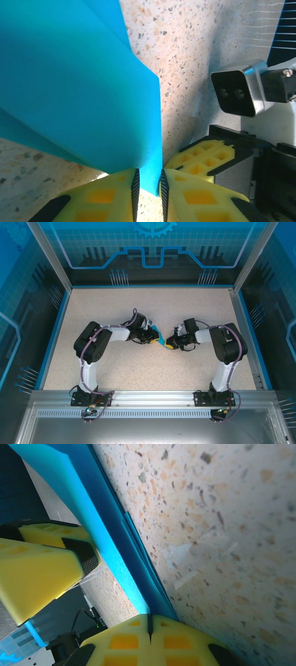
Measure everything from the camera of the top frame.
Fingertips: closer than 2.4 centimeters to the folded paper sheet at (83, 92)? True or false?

False.

